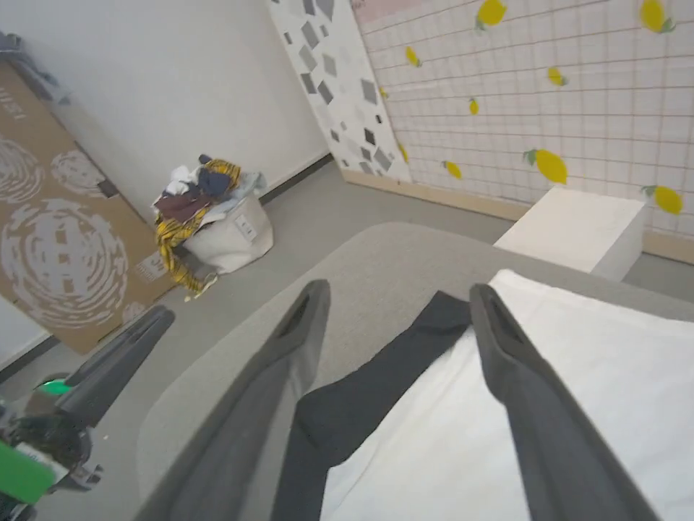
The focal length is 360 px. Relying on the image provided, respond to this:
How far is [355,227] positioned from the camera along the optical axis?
1.444 m

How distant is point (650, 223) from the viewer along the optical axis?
70.1 centimetres

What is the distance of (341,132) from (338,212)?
34.9 cm

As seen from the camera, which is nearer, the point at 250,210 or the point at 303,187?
the point at 250,210

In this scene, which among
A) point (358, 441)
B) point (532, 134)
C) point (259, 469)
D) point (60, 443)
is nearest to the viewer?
point (259, 469)

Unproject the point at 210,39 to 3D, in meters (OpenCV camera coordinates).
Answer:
(-0.606, -0.992, 1.637)

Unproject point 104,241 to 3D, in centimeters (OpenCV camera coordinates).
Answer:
(-95.2, -7.6, 149.5)

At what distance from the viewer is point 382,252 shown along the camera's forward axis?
0.564 meters

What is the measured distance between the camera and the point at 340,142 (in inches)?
63.96

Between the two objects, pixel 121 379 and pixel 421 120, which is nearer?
pixel 121 379

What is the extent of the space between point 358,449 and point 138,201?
1.742m

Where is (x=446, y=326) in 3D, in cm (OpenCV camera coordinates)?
(10.3, 6.8, 35.5)

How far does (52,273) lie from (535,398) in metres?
1.790

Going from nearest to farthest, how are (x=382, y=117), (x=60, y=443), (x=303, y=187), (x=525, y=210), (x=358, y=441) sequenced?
(x=60, y=443), (x=358, y=441), (x=525, y=210), (x=382, y=117), (x=303, y=187)

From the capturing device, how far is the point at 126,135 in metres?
1.596

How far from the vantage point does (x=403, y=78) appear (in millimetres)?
1052

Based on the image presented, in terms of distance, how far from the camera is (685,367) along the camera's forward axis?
0.241 meters

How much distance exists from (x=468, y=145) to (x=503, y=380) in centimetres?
105.5

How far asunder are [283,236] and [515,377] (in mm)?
1630

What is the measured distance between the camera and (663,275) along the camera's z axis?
69.8 cm

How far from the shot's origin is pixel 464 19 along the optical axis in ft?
2.558

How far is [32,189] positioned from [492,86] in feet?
5.070

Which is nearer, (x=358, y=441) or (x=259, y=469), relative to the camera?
(x=259, y=469)
